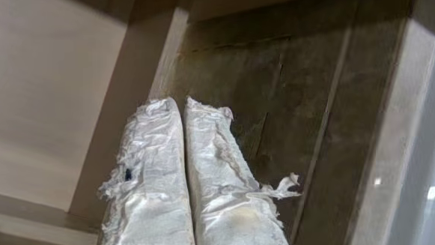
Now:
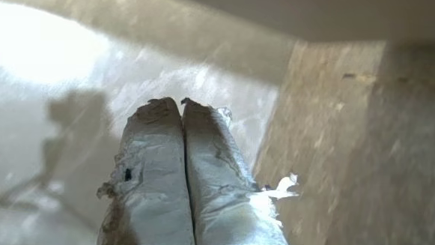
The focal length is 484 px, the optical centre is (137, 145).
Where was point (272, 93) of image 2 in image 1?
hidden
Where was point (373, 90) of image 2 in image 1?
[178, 60]
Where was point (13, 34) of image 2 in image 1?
out of view
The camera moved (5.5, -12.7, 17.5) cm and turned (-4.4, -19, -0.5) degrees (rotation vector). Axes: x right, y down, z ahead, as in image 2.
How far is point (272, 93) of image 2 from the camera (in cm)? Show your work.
Match in image 1: hidden, so can't triangulate
Depth ≈ 69.8 cm
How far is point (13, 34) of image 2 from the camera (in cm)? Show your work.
Match in image 1: out of view, so can't triangulate
Depth ≈ 64.6 cm
